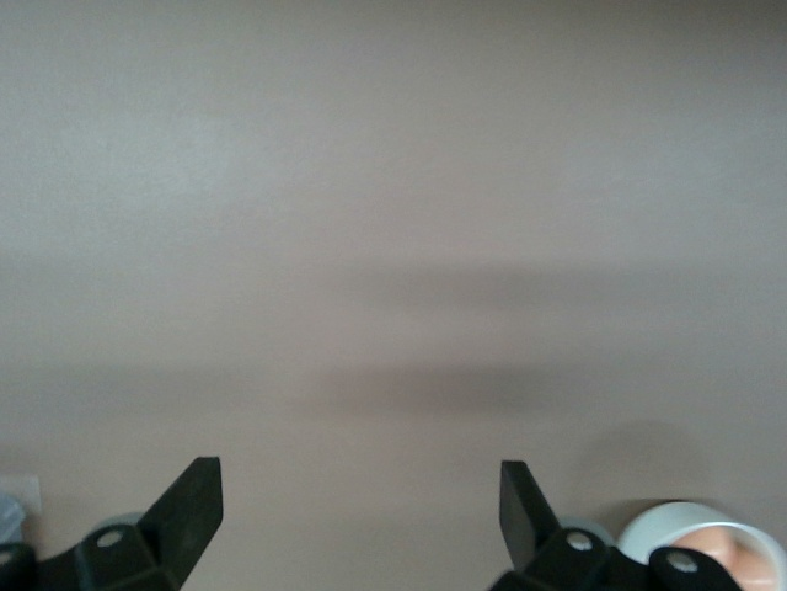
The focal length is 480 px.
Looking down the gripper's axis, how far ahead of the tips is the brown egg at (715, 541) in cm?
16.1 cm
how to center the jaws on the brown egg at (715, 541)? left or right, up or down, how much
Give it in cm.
Right: 24.3 cm, down: 13.6 cm
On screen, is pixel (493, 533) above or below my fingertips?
Below
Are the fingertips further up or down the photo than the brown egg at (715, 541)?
Up
